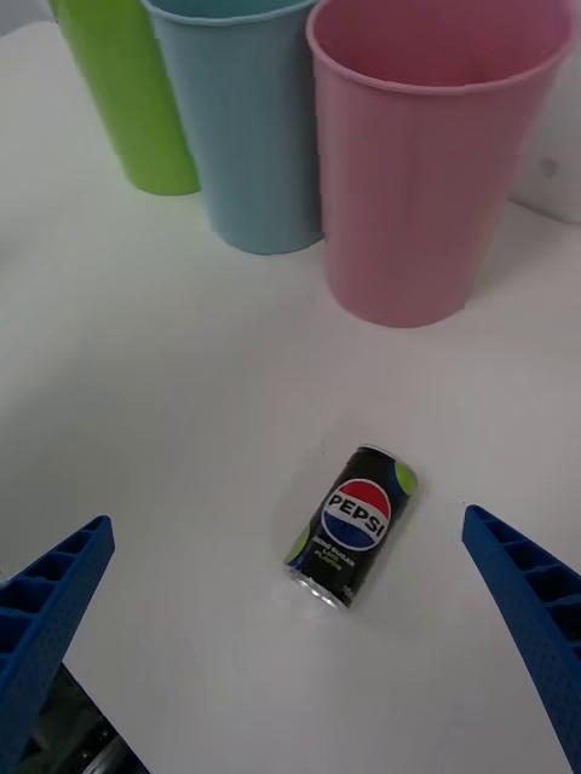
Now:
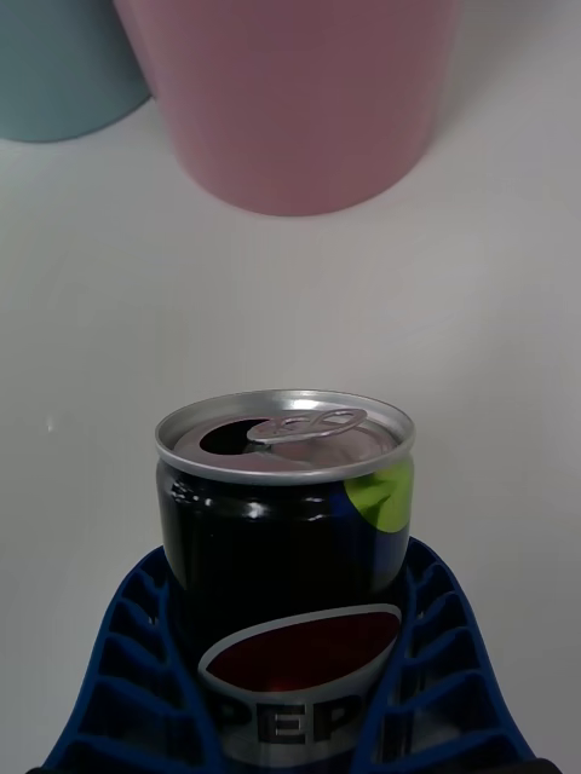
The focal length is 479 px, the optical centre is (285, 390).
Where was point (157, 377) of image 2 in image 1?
[292, 389]
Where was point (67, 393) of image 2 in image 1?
[242, 385]
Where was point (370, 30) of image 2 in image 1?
[436, 258]
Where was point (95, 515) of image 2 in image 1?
[246, 447]
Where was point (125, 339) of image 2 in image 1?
[278, 365]
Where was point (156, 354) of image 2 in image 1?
[293, 377]
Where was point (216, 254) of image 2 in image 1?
[335, 334]
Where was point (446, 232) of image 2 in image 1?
[462, 352]
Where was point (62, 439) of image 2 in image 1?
[236, 407]
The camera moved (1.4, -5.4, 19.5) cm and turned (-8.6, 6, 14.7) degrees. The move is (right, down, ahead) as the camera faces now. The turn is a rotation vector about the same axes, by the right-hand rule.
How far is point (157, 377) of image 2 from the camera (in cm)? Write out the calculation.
In image 1: (292, 389)
Lens distortion: small
Without the rotation = (292, 389) rotated by (8.6, -6, -14.7) degrees = (232, 322)
Shift in x = 232 − 157 = 75 px
Pixels from centre = 232 − 285 = -53 px
Depth = (focal length × move right − pixels from centre × move ahead) ÷ shift = (479 × 1.4 − (-53) × 19.5) ÷ 75 = (670.6 − (-1033.5)) ÷ 75 = 1704.1 ÷ 75 = 22.7 cm
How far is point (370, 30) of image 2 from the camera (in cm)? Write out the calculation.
In image 1: (436, 258)
Lens distortion: too large to triangulate
Depth by eye ≈ 16.4 cm
